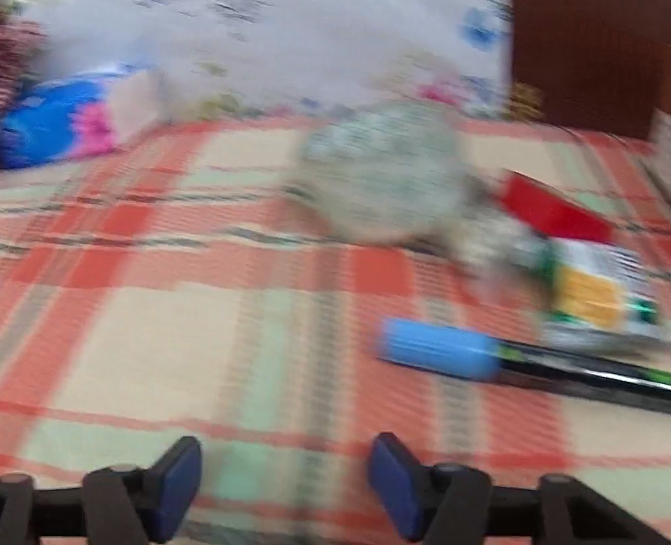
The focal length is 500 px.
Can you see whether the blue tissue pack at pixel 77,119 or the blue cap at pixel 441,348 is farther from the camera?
blue tissue pack
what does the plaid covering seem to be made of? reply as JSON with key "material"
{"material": "fabric"}
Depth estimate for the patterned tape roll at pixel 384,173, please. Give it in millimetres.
224
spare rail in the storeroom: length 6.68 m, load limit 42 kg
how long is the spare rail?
The spare rail is 6.68 m long.
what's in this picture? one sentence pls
A blurry wrist-camera view of a plaid-covered surface with a few small items on it and two gripper fingertips at the bottom edge.
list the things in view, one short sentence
There's a blue-capped marker, a shiny yellow and green packet, a pale crumpled-looking bundle, a red object, a blue and pink pack, and a plaid cloth.
